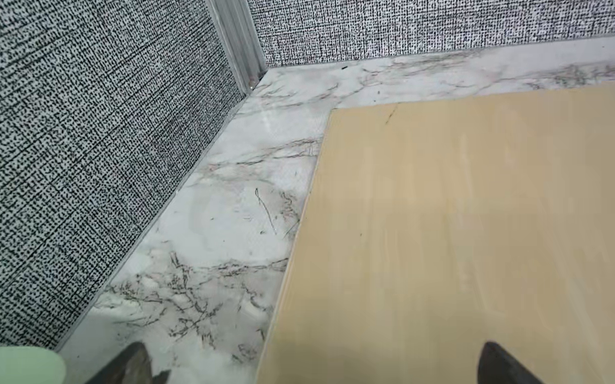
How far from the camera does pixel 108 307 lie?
0.259 m

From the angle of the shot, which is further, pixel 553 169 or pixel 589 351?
pixel 553 169

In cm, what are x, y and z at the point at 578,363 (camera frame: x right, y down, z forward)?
(12.9, 7.6, 16.7)

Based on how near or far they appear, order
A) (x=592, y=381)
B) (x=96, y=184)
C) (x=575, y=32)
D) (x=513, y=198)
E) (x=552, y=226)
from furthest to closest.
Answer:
(x=575, y=32), (x=96, y=184), (x=513, y=198), (x=552, y=226), (x=592, y=381)

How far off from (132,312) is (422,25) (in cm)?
43.7

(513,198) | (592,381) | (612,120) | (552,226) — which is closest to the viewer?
(592,381)

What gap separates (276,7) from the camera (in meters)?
0.468

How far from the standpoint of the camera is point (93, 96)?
12.78 inches

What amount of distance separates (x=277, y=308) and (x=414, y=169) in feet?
0.495

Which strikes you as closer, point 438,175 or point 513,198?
point 513,198

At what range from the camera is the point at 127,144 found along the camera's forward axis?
36.5 centimetres

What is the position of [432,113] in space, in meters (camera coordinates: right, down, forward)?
(0.121, -0.072, 0.323)

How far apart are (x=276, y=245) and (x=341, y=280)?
2.39 inches

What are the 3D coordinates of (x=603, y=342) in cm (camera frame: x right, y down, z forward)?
(14.5, 6.8, 17.0)

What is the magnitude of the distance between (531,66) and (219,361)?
0.382 meters

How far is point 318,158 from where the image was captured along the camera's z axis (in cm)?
31.7

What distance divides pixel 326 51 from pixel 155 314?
1.286 ft

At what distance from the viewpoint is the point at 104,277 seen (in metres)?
0.352

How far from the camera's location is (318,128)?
356 millimetres

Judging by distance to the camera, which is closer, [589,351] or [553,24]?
[589,351]

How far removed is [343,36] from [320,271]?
1.151ft

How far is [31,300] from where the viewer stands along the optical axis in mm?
292

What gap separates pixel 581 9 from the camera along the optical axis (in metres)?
0.370
